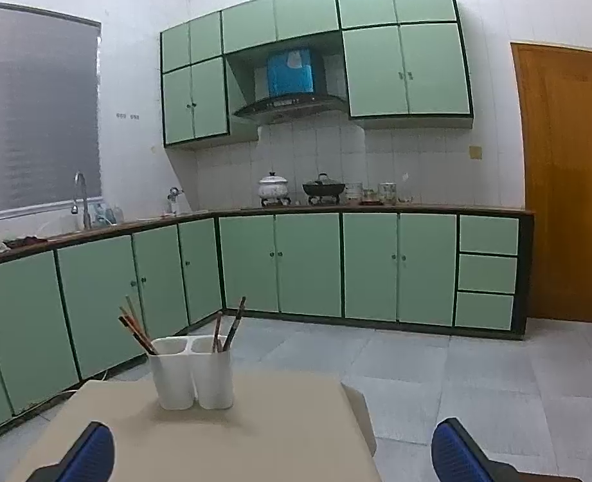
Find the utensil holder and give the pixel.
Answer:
(199, 372)

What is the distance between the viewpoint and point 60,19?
81.15 inches

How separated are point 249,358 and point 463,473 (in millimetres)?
2127

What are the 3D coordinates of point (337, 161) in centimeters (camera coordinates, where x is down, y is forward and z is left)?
(-61.9, 300.2, -32.2)

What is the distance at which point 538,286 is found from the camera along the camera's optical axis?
8.221 ft

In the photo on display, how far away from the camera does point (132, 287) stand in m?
2.065

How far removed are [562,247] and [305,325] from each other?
1974 millimetres

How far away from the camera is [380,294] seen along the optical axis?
2.460 m

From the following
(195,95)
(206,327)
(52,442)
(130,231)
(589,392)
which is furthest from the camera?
(195,95)

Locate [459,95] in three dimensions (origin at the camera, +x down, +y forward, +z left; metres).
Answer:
(-0.925, 2.178, -0.996)

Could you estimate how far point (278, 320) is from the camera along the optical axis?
9.055 ft

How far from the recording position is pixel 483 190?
2609mm

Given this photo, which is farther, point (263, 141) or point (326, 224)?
point (263, 141)

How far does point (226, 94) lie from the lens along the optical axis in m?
2.827

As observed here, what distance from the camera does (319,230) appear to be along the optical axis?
256.2cm

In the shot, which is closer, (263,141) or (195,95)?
(195,95)

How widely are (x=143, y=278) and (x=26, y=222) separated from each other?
0.826 meters

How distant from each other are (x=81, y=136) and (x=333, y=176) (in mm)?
1862
